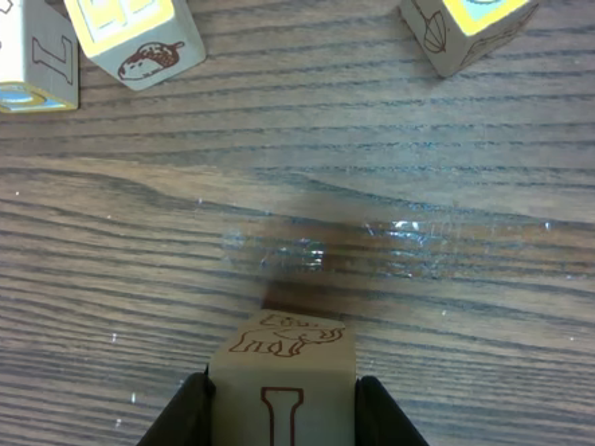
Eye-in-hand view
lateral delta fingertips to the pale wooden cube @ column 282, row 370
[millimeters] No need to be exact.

3 millimeters to the left

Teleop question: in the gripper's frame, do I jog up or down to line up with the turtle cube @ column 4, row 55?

up

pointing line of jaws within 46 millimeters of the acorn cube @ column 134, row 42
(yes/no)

no

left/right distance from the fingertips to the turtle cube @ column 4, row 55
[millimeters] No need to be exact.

89 millimeters to the left

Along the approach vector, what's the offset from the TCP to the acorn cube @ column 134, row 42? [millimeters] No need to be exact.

69 millimeters

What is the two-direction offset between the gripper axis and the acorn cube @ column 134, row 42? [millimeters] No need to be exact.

49 millimeters to the left; 71 millimeters up

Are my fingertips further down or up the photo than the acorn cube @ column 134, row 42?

down

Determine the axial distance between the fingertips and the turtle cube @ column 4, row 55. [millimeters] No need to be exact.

70 millimeters

